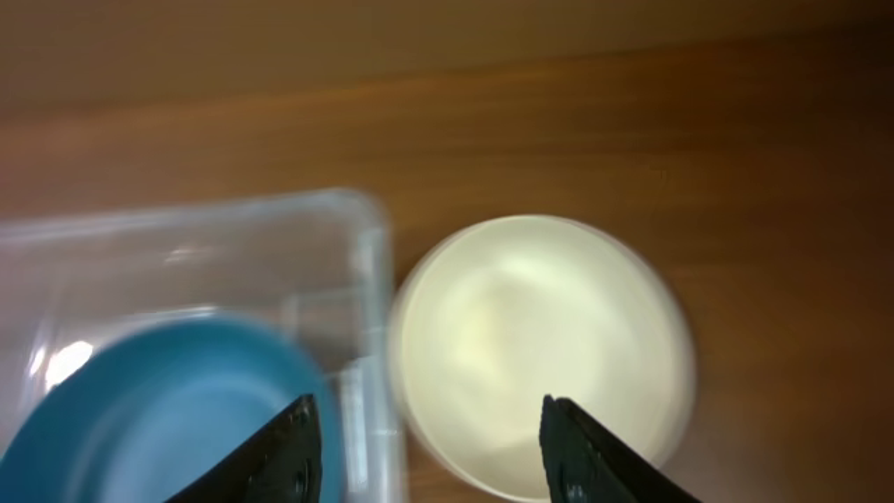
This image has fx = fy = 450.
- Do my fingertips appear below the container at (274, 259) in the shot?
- Yes.
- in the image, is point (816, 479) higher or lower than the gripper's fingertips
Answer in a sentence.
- Point (816, 479) is lower in the image.
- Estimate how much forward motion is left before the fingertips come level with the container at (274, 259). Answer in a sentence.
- The forward distance from the fingertips along the approach axis to the container at (274, 259) is 0.234 m.
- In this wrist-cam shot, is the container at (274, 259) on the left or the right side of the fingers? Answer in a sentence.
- With respect to the fingers, the container at (274, 259) is located on the left.
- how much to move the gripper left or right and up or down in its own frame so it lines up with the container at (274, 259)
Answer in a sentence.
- The alignment correction needed for the container at (274, 259) in the tool frame is 0.128 m to the left and 0.077 m down.
